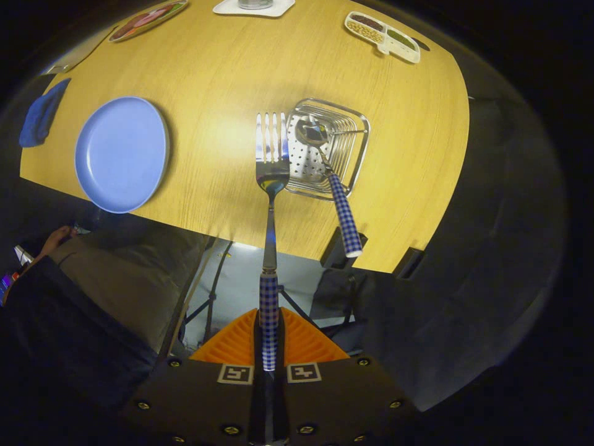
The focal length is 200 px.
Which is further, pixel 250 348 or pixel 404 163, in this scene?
pixel 404 163

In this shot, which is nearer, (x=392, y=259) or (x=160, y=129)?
(x=160, y=129)

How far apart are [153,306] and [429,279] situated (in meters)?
0.754

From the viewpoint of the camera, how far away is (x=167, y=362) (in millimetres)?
50

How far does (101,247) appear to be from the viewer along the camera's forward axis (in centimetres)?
27.0

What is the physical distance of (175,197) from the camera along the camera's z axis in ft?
0.880

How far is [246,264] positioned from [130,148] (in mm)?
1123

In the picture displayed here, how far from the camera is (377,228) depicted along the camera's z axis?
13.25 inches

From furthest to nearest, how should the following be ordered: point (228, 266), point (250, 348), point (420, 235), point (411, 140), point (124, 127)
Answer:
point (228, 266) > point (420, 235) > point (411, 140) > point (124, 127) > point (250, 348)

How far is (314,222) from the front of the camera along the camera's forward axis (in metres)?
0.321

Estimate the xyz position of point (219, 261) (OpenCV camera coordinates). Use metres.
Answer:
(-0.498, 0.282, 1.220)

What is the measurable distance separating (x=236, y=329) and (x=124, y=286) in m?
0.322

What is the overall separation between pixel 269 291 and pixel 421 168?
336 millimetres

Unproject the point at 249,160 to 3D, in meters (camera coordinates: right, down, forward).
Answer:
(-0.064, -0.100, 0.262)

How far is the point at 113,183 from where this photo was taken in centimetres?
22.4

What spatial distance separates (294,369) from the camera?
0.059 m

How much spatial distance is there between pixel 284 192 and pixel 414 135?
0.250m

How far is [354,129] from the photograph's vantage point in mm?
258

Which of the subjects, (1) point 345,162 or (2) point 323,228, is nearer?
(1) point 345,162

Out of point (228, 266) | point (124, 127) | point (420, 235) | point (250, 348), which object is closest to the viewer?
point (250, 348)

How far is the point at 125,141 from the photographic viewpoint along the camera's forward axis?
0.663 feet

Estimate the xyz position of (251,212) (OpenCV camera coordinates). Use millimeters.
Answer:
(-68, -19, 299)
